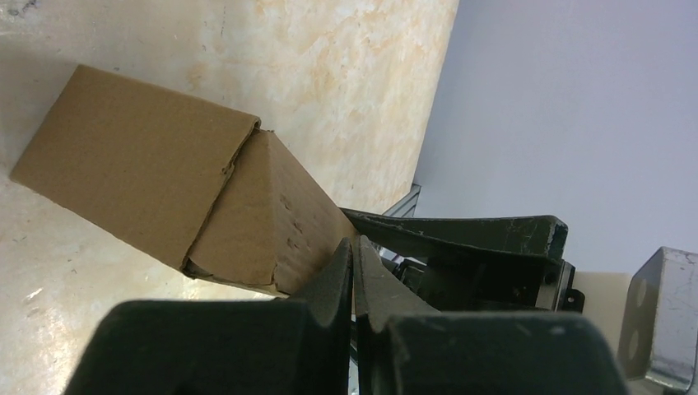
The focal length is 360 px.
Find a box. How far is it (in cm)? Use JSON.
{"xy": [163, 164], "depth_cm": 11.2}
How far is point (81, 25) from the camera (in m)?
0.136
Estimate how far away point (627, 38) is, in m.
0.531
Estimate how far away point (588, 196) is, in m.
0.613
